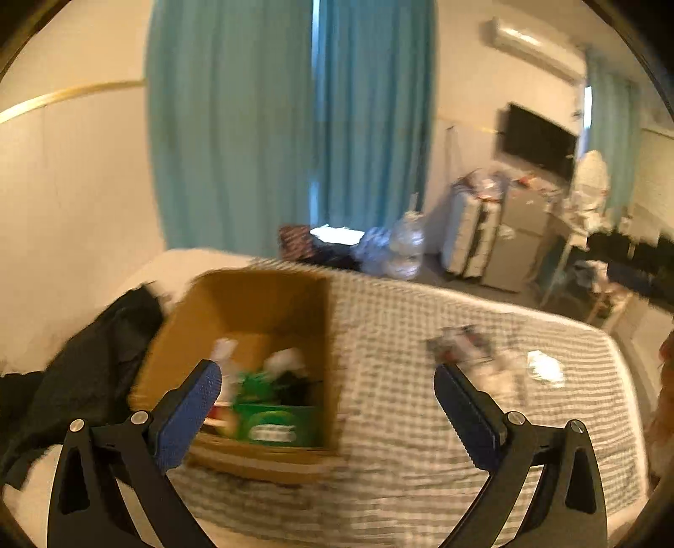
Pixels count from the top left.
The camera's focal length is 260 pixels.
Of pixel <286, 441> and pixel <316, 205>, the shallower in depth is pixel <286, 441>.
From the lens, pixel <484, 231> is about 1.5 metres away.
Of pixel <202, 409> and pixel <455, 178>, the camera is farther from pixel <455, 178>.
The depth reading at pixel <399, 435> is 0.3 metres.
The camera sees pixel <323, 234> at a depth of 2.2 metres.
